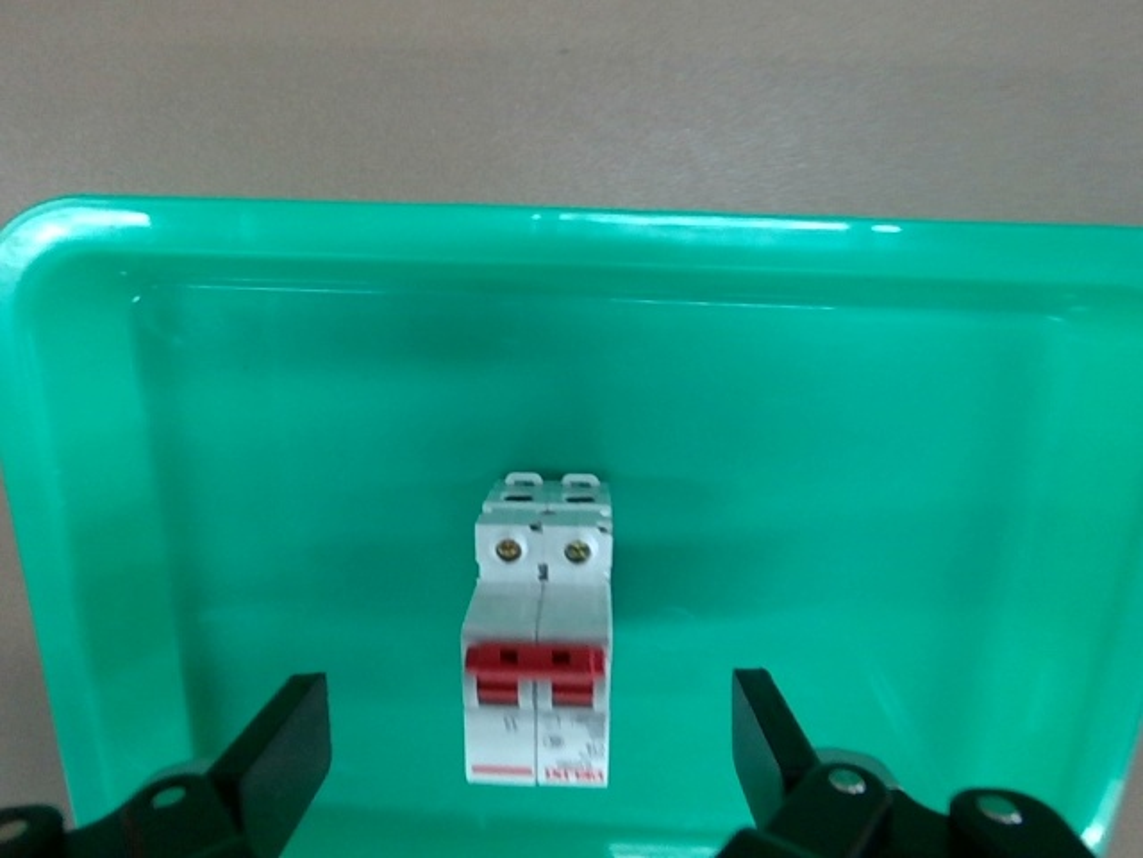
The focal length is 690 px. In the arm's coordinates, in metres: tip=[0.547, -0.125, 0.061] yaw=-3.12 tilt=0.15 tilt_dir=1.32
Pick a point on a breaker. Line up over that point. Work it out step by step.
Breaker: pixel (538, 624)
Spot straight below the gripper: (530, 683)
Gap right in the picture ≈ 0.001 m
Gap up in the picture ≈ 0.012 m
Picture right, in the arm's axes = (cos(yaw), sin(yaw)) = (cos(-3.12), sin(-3.12)) = (-1.000, -0.022)
Picture up, in the arm's axes = (-sin(yaw), cos(yaw)) = (0.022, -1.000)
Move = gap right × picture right + gap up × picture up = 0.001 × (-1.000, -0.022) + 0.012 × (0.022, -1.000) = (-0.001, -0.012) m
Target = tip + move = (0.547, -0.125) + (-0.001, -0.012) = (0.546, -0.137) m
Distance to move = √((-0.001)² + (-0.012)²) = 0.012 m
Already lined up (within 0.02 m)? 0.012 < 0.02, so yes
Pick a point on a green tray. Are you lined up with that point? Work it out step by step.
Green tray: pixel (859, 429)
Spot straight below the gripper: (530, 683)
Gap right in the picture ≈ 0.096 m
Gap up in the picture ≈ 0.046 m
Picture right, in the arm's axes = (cos(yaw), sin(yaw)) = (cos(-3.12), sin(-3.12)) = (-1.000, -0.022)
Picture up, in the arm's axes = (-sin(yaw), cos(yaw)) = (0.022, -1.000)
Move = gap right × picture right + gap up × picture up = 0.096 × (-1.000, -0.022) + 0.046 × (0.022, -1.000) = (-0.095, -0.048) m
Target = tip + move = (0.547, -0.125) + (-0.095, -0.048) = (0.452, -0.173) m
Distance to move = √((-0.095)² + (-0.048)²) = 0.106 m
Lined up (within 0.02 m)? 0.106 ≥ 0.02, so no
